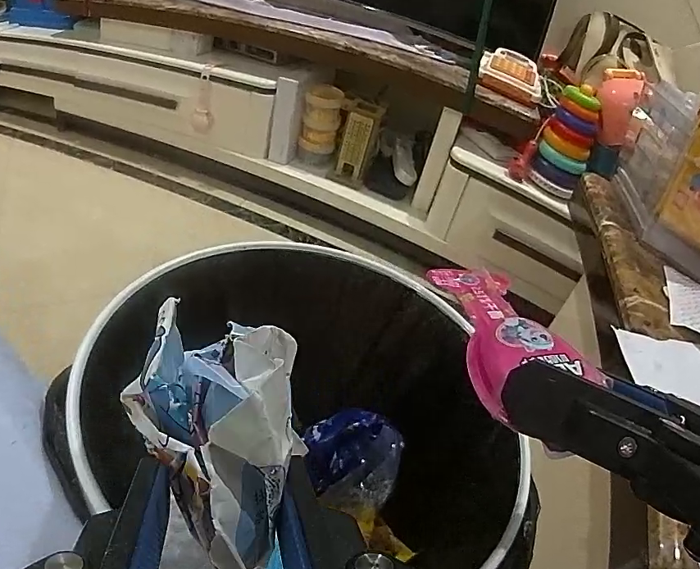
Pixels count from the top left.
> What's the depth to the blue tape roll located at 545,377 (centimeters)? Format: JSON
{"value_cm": null}
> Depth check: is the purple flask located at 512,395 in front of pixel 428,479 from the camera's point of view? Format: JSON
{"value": null}
> camera to the crumpled white-and-blue foil snack wrapper located at 233,428 distance pls
In centimeters, please. Format: JSON
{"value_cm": 9.8}
> How far would I have to move to get from pixel 343,240 to pixel 420,134 in a straight line (centimeters)? Format: JSON
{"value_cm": 36.8}
